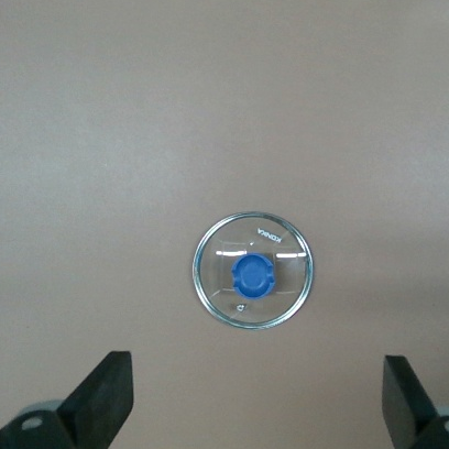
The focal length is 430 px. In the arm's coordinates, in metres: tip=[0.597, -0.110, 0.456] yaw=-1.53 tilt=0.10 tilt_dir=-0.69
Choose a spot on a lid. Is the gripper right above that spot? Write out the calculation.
Lid: pixel (253, 263)
Spot straight below the gripper: (257, 262)
Offset right in the picture ≈ -0.004 m
Offset up in the picture ≈ -0.002 m
Picture right, in the arm's axes = (cos(yaw), sin(yaw)) = (cos(-1.53), sin(-1.53)) = (0.041, -0.999)
Picture up, in the arm's axes = (-sin(yaw), cos(yaw)) = (0.999, 0.041)
Move = offset right × picture right + offset up × picture up = -0.004 × (0.041, -0.999) + (-0.002) × (0.999, 0.041) = (-0.002, 0.004) m
Goal = tip + move = (0.597, -0.110) + (-0.002, 0.004) = (0.595, -0.106) m
Distance to move = √((-0.002)² + 0.004²) = 0.004 m
Lined up (within 0.02 m)? 0.004 < 0.02, so yes
